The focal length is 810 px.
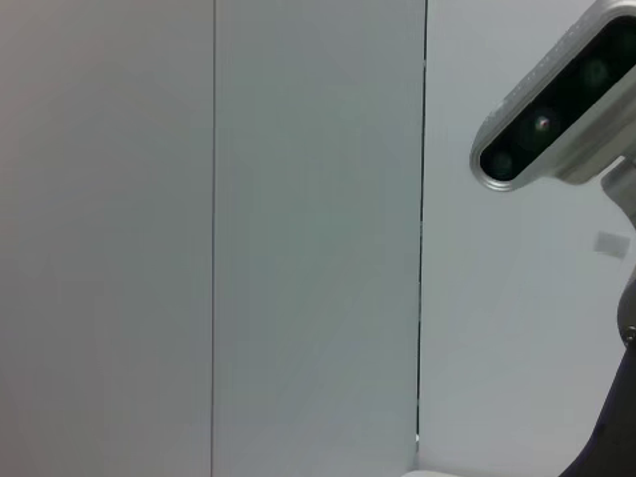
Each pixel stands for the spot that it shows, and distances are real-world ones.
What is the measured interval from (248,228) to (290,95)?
12.1cm

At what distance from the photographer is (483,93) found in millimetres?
860

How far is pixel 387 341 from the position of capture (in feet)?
2.812

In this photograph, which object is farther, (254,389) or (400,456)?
(400,456)

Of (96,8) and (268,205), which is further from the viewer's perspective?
(268,205)

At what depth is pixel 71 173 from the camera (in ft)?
1.507

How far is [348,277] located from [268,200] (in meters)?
0.160

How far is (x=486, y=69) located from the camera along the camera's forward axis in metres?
0.857

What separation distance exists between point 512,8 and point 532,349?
35.0 centimetres

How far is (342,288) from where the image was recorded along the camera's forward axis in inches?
29.97

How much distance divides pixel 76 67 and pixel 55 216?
0.285 ft

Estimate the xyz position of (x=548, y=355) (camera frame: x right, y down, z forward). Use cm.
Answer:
(23.6, 12.0, 85.7)

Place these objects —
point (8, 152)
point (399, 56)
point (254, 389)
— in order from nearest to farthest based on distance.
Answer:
point (8, 152), point (254, 389), point (399, 56)

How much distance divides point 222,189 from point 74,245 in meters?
0.149

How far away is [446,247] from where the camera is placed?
0.893 meters

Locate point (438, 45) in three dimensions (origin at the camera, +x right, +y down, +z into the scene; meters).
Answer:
(0.127, -0.205, 0.877)

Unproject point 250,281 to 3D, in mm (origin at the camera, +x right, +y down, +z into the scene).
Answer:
(-53, 34, 627)

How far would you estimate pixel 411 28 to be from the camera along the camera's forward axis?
0.861 m

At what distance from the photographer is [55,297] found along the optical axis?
1.489ft

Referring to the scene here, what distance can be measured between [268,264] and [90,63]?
0.239 meters

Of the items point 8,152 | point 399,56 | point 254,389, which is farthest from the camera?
point 399,56

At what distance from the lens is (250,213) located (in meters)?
0.622

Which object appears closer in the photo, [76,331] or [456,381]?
[76,331]
